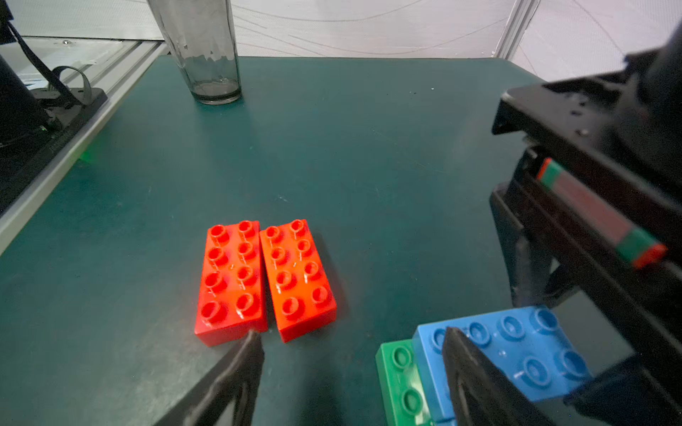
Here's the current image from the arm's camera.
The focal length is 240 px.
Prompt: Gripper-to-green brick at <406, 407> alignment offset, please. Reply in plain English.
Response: Move 27 mm to the right and 28 mm down.

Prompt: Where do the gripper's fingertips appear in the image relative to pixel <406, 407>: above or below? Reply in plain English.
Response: The gripper's fingertips appear above pixel <406, 407> in the image.

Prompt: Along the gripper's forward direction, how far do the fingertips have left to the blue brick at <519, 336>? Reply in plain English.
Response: About 12 mm, forward only.

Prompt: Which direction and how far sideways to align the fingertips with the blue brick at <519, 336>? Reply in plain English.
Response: 80 mm to the right, roughly.

